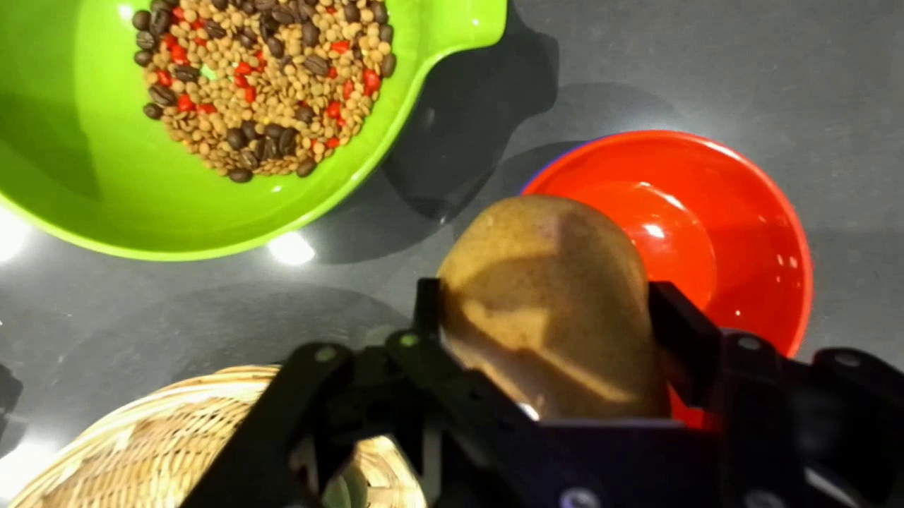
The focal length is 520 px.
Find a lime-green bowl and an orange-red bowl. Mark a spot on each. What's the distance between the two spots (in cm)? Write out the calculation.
Lime-green bowl: at (140, 183), depth ≈ 23.2 cm
Orange-red bowl: at (748, 226), depth ≈ 23.9 cm
Gap in the image plane ≈ 27.6 cm
Depth gap = 23.9 - 23.2 = 0.7 cm
Straight-line distance = √(gap in the image plane² + depth gap²) = √(27.6² + 0.7²) = 27.6 cm
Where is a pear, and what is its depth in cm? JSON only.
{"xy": [543, 281], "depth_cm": 14.4}
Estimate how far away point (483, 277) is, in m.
0.152
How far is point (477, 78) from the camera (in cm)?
26.3
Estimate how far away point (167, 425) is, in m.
0.247
